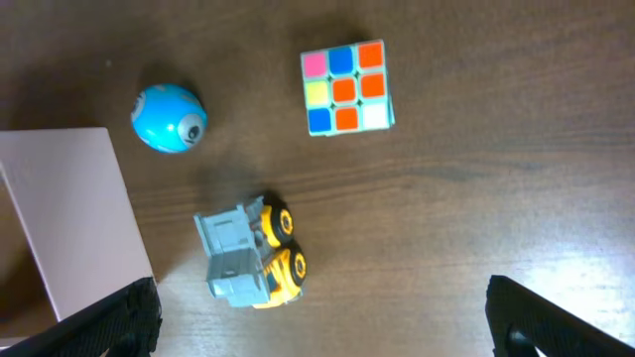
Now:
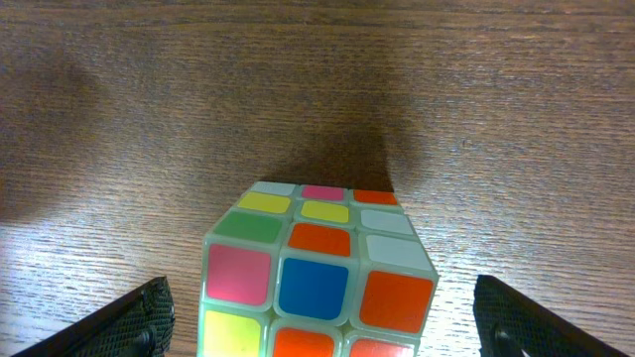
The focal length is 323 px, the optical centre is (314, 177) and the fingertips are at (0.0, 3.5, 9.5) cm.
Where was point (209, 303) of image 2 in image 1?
[307, 81]
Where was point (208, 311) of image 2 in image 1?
[307, 85]
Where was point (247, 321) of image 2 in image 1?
[321, 83]
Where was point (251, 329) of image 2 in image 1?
[324, 86]
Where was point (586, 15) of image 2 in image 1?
out of view
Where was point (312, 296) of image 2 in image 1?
[341, 64]
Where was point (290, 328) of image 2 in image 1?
[337, 81]
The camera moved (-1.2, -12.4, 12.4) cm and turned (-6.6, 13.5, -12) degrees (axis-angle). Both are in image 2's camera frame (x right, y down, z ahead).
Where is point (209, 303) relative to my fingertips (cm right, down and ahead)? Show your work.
Match in image 1: (307, 81)
Lens distortion: small
With the camera's turn undone = (307, 81) rotated by (6.6, -13.5, 12) degrees = (254, 28)
Parallax in y = 28 - 303 = -275 px
Pixels from centre = 28 - 177 = -149 px
Depth = (focal length × move down - pixels from centre × move ahead) / parallax = (323 × (-12.4) - (-149) × 12.4) / (-275) = (-4005.2 - (-1847.6)) / (-275) = -2157.6 / (-275) = 7.8 cm
Right of the camera = (x - centre x) × depth / focal length = (209 - 314) × 7.8 / 323 = -2.5 cm
Down from the camera = (y - centre y) × depth / focal length = (303 - 177) × 7.8 / 323 = 3.0 cm
From the fingertips = (right, down, depth) - fingertips = (-2.5, 3.0, 7.8) - (0.0, 3.5, 9.5) = (-2.5, -0.5, -1.7) cm
If I closed now, would that point be between the fingertips? maybe
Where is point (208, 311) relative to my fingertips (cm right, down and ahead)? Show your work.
Match in image 1: (307, 85)
Lens distortion: small
With the camera's turn undone = (307, 85) rotated by (6.6, -13.5, 12) degrees = (253, 33)
Parallax in y = 33 - 311 = -278 px
Pixels from centre = 33 - 177 = -144 px
Depth = (focal length × move down - pixels from centre × move ahead) / parallax = (323 × (-12.4) - (-144) × 12.4) / (-278) = (-4005.2 - (-1785.6)) / (-278) = -2219.6 / (-278) = 8.0 cm
Right of the camera = (x - centre x) × depth / focal length = (208 - 314) × 8.0 / 323 = -2.6 cm
Down from the camera = (y - centre y) × depth / focal length = (311 - 177) × 8.0 / 323 = 3.3 cm
From the fingertips = (right, down, depth) - fingertips = (-2.6, 3.3, 8.0) - (0.0, 3.5, 9.5) = (-2.6, -0.2, -1.5) cm
If I closed now, would that point be between the fingertips? maybe
